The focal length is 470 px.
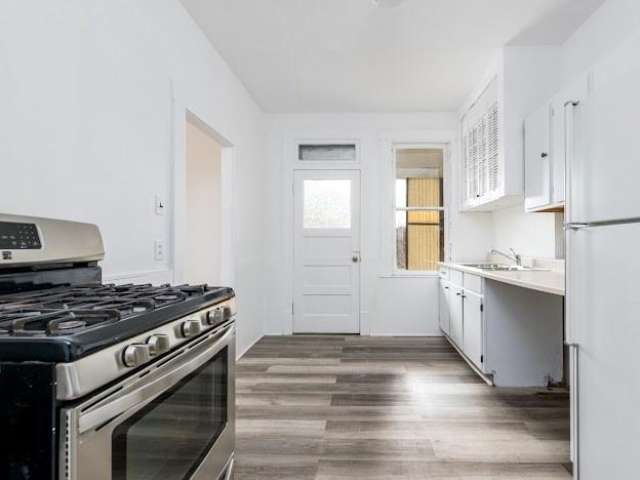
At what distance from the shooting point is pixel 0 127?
4.83ft

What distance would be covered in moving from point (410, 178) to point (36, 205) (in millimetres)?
4376

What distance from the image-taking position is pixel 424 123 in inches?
211

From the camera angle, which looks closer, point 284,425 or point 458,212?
point 284,425

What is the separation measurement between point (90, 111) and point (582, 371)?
2251 mm

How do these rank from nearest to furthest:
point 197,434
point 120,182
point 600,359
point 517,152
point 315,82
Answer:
point 197,434 < point 600,359 < point 120,182 < point 517,152 < point 315,82

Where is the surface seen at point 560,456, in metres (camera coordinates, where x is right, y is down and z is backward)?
(1.17, 1.05, -2.26)

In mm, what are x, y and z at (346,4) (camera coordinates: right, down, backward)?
(166, -1490, -2949)

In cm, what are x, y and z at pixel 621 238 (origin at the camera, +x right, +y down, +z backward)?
(101, -1, -156)

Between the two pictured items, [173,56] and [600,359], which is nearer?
[600,359]

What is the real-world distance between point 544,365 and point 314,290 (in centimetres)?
270

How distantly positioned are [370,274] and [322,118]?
1895mm

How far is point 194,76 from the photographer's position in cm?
314

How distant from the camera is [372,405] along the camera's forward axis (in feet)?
9.80

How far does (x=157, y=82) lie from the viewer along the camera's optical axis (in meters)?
2.55

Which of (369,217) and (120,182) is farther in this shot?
(369,217)

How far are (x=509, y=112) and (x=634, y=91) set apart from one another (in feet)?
7.23

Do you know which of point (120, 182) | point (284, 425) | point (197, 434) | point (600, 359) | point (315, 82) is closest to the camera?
point (197, 434)

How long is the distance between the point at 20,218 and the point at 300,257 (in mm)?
4128

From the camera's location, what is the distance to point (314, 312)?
5465mm

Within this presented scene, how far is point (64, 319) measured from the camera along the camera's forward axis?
89 cm

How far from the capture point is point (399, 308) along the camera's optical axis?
17.6ft

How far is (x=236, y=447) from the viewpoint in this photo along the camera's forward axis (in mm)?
2354
